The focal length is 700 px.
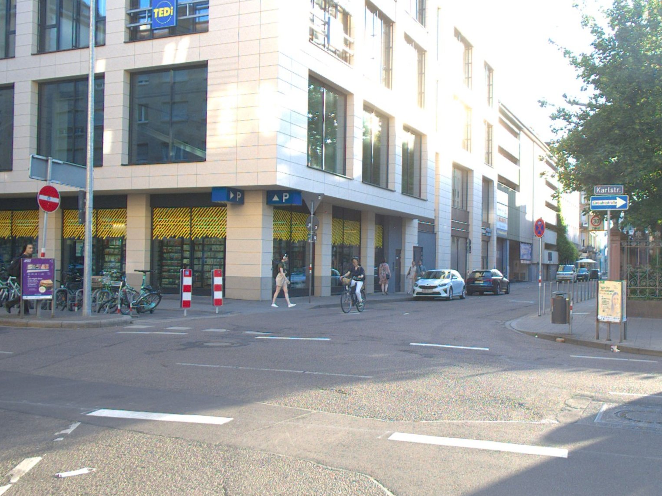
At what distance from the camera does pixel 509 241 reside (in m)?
63.9

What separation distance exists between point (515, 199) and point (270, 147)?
4708 cm

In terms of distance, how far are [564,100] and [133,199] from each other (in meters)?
16.5

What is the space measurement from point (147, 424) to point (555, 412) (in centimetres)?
418

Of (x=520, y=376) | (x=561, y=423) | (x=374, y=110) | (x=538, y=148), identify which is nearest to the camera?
(x=561, y=423)

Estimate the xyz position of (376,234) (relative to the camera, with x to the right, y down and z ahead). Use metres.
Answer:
(2.34, -0.64, 35.83)

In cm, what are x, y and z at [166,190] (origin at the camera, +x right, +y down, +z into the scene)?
(-590, -198, 2566)

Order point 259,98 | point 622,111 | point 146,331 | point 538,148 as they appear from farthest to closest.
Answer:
1. point 538,148
2. point 259,98
3. point 622,111
4. point 146,331

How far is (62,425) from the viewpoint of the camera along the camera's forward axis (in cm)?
690

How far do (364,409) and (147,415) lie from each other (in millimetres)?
2244

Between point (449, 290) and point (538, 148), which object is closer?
point (449, 290)

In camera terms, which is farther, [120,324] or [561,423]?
[120,324]

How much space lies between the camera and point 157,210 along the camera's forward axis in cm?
2774

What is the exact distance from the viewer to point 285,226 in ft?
90.6

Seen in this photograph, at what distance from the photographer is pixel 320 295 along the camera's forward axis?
97.7 ft

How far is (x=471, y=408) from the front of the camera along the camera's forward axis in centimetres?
756

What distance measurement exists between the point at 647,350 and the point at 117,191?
64.0ft

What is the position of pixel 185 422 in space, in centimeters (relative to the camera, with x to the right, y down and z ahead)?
(-141, 162, 693)

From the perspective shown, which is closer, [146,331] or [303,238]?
[146,331]

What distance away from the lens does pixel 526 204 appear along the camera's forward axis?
71554 mm

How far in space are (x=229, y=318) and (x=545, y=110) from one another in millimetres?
11583

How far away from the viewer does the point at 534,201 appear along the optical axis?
246 ft

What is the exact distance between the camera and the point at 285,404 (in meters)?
7.70
